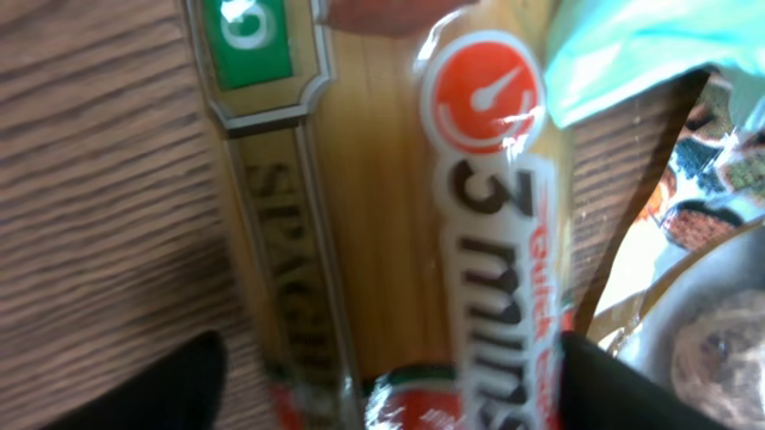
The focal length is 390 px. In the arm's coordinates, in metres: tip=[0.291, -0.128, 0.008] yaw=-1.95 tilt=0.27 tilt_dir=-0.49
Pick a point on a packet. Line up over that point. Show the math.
Packet: pixel (391, 148)
Spot straight below the gripper: (379, 353)
Gap right in the image ≈ 0.001 m
Gap up in the image ≈ 0.050 m
Image right, in the arm's axes = (cos(yaw), sin(yaw)) = (cos(-1.95), sin(-1.95)) = (-0.370, -0.929)
Image up, in the arm's axes = (-sin(yaw), cos(yaw)) = (0.929, -0.370)
Move = gap right · image right + gap up · image up = 0.001 · (-0.370, -0.929) + 0.050 · (0.929, -0.370) = (0.046, -0.019) m
Goal = tip + move = (0.291, -0.128) + (0.046, -0.019) = (0.337, -0.147) m
Distance to move = √(0.046² + (-0.019)²) = 0.050 m
Lined up before moving (within 0.02 m)? 0.050 ≥ 0.02, so no
